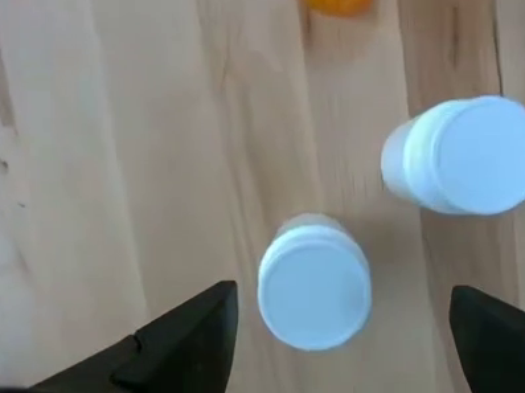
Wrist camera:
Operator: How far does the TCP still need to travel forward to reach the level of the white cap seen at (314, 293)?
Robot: Approximately 21 mm
